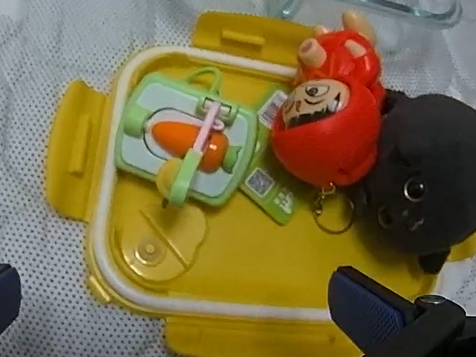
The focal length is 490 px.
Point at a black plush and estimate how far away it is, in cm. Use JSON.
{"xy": [437, 171], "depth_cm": 18.6}
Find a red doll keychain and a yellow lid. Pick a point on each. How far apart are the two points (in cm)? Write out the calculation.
Red doll keychain: pixel (334, 120), depth ≈ 19.7 cm
Yellow lid: pixel (224, 275), depth ≈ 21.7 cm
Gap across the image ≈ 8.3 cm
Depth gap = 21.7 - 19.7 = 2.0 cm
Total distance = √(gap across the image² + depth gap²) = √(8.3² + 2.0²) = 8.5 cm
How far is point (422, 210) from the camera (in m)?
0.188
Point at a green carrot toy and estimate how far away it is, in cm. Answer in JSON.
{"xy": [187, 139], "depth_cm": 20.2}
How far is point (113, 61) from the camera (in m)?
0.258
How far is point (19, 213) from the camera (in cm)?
21.5
